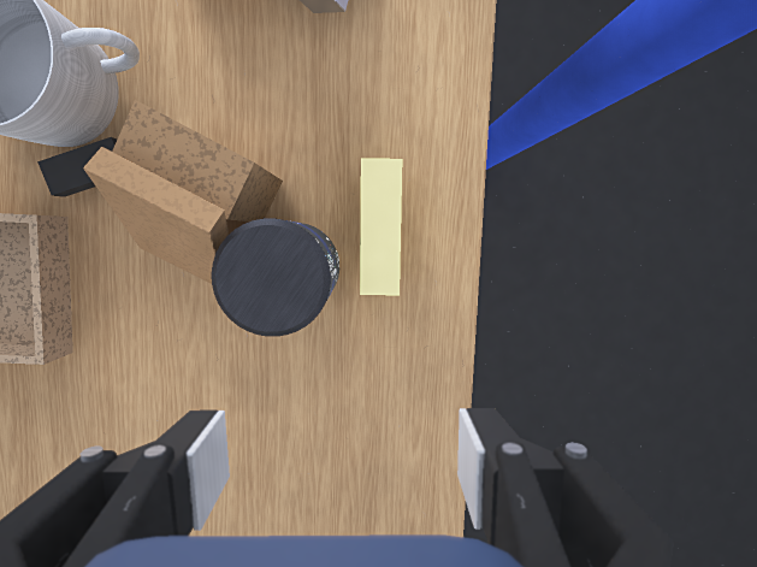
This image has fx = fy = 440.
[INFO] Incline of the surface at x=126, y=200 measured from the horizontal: 63 degrees
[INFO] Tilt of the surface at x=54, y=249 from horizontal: 90 degrees
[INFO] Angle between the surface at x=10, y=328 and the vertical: 90 degrees
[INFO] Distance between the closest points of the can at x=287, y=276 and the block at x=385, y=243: 1.8 cm
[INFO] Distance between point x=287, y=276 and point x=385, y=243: 8.6 cm
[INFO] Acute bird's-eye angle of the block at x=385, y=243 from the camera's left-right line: 89 degrees
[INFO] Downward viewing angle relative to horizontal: 83 degrees
